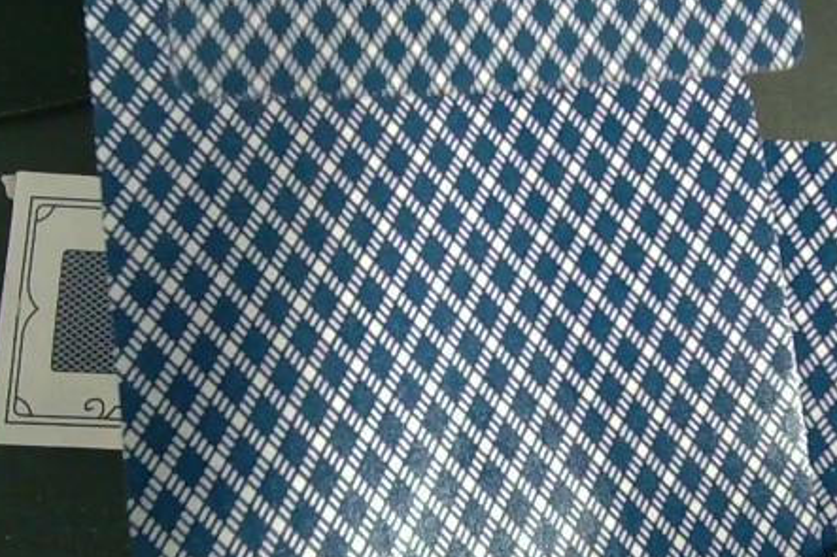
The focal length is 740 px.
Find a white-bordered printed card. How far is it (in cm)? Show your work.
Position in the image: (55, 395)
Endpoints: (47, 444), (59, 176)
Span in the image = √((59 - 47)² + (444 - 176)²) = 268 px
Physical span ≈ 6.3 cm
Distance = focal length · physical span / span in the image = 740 · 6.3 / 268 = 17.4 cm
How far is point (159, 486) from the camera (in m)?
0.068
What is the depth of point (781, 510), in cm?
7.5
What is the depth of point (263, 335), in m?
0.071
